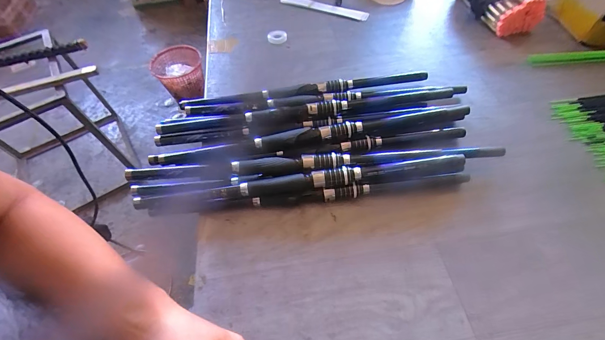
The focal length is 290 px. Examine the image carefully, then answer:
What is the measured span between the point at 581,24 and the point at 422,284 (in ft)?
2.555

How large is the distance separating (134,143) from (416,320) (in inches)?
64.87

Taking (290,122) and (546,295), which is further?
(290,122)

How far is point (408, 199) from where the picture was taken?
0.468 m

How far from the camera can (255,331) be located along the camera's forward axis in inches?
14.60

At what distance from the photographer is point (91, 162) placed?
1498mm

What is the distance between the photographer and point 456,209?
449mm

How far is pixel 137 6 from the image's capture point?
82.39 inches

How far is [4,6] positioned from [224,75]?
2.280 meters

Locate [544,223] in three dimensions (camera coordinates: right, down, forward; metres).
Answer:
(0.367, 0.081, 0.435)

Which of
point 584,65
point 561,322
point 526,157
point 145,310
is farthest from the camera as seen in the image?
point 584,65

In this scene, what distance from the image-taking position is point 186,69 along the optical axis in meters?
1.541

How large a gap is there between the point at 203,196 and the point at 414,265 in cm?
33.8

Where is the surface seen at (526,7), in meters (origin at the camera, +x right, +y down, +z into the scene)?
(0.503, -0.364, 0.643)

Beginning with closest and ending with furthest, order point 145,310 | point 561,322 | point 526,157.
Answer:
point 145,310
point 561,322
point 526,157

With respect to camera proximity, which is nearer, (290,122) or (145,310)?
(145,310)

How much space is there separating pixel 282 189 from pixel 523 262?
36.6 centimetres

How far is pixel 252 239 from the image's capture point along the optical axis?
0.446 meters

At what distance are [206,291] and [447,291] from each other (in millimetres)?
332

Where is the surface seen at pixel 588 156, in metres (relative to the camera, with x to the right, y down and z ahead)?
(0.496, -0.023, 0.498)

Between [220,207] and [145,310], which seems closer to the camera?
[145,310]

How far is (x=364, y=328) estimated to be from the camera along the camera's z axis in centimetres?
37.4

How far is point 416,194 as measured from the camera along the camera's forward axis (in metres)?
0.470
